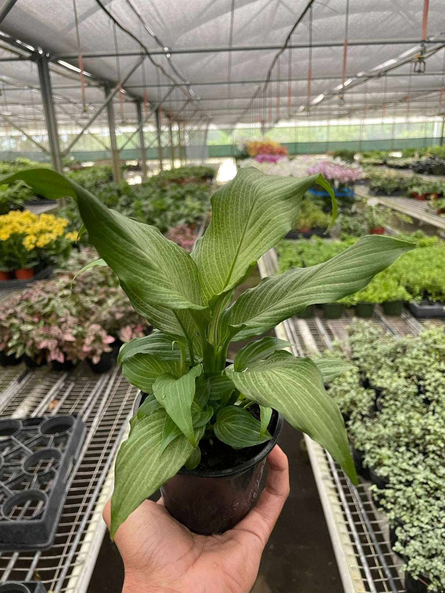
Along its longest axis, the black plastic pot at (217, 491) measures 0.107 m.
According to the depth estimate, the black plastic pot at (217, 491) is 0.375 m from the camera.
